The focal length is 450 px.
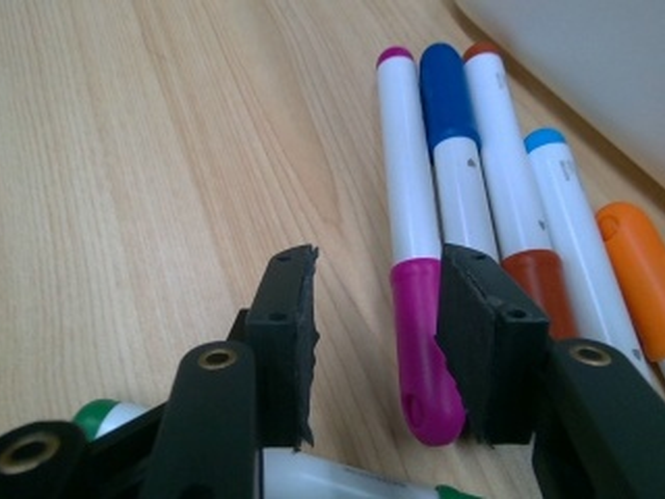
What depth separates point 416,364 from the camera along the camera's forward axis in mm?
100

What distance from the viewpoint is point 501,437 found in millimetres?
74

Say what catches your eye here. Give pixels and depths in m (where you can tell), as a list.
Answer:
- brown-capped marker (512, 196): 0.136 m
- light blue-tipped marker (574, 240): 0.130 m
- green cap (92, 416)
- dark blue-capped marker (451, 146): 0.144 m
- orange-capped marker (663, 302): 0.120 m
- magenta cap (416, 271): 0.123 m

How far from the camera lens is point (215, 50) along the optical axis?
0.597 feet

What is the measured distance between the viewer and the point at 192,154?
159 millimetres

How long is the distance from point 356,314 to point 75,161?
0.11 meters

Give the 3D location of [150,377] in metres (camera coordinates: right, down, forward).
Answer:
(-0.051, 0.036, 0.126)

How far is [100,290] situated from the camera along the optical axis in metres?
0.14

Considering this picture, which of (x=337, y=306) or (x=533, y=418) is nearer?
(x=533, y=418)

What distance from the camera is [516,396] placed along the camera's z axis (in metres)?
0.07

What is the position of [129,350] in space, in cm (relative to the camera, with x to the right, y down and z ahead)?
(-5.8, 2.9, 12.9)

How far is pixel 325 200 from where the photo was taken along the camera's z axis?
0.496ft

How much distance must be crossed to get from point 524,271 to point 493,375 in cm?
6.1

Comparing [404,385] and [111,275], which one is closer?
[404,385]

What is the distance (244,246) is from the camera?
0.472ft

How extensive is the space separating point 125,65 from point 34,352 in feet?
0.37

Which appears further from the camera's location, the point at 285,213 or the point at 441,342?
the point at 285,213

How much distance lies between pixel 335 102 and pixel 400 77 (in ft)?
0.09
